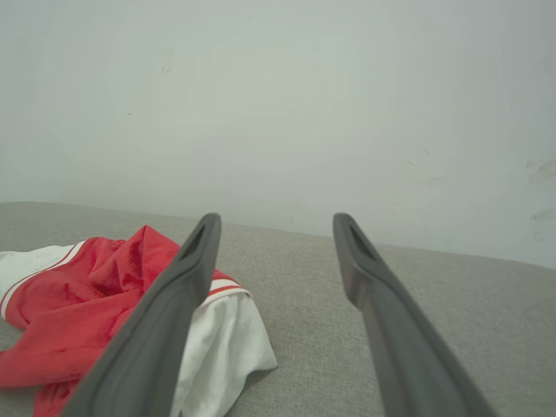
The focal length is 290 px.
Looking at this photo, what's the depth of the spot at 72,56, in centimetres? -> 59.6
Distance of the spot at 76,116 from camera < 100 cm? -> yes
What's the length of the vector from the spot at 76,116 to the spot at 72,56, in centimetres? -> 13.1
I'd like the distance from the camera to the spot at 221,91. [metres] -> 0.556
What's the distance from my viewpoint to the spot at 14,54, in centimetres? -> 62.4
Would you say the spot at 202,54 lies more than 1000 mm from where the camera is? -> no
